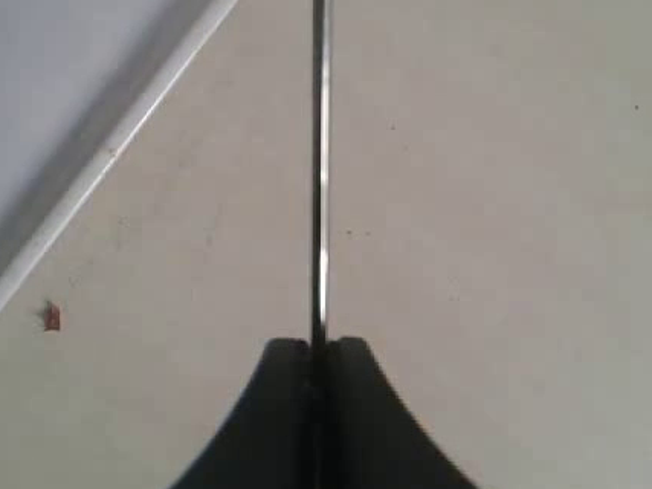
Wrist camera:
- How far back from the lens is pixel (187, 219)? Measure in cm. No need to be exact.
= 26
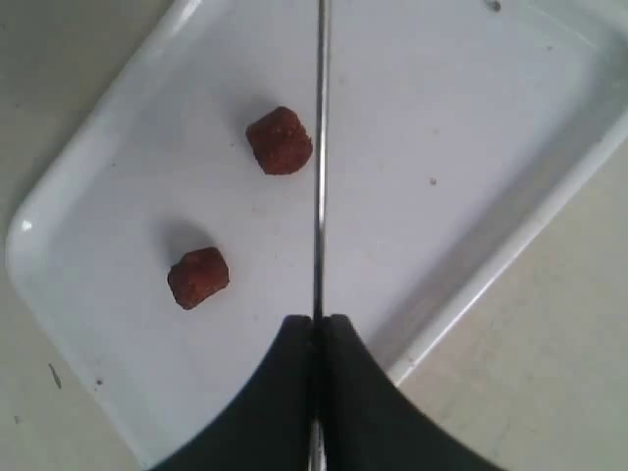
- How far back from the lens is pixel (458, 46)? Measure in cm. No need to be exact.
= 20
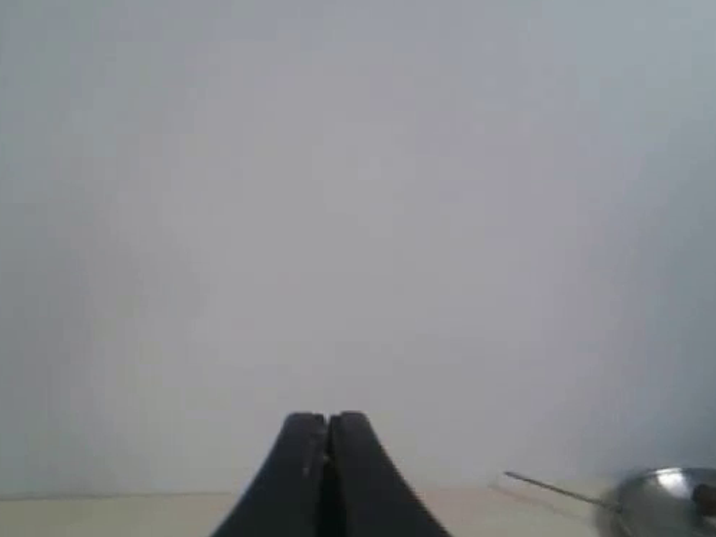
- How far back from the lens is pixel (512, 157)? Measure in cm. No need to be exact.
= 60
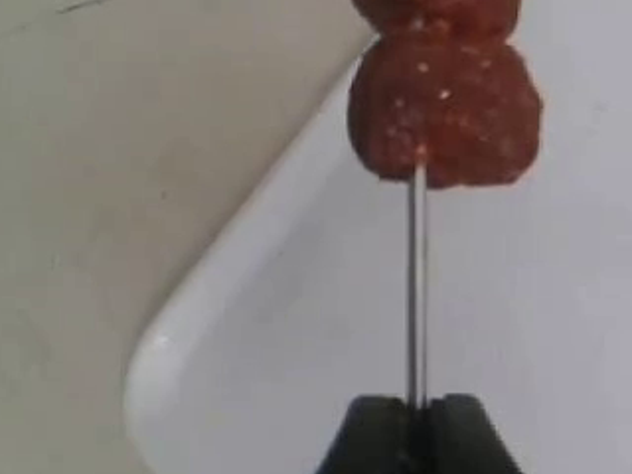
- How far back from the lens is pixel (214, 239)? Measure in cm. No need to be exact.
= 37
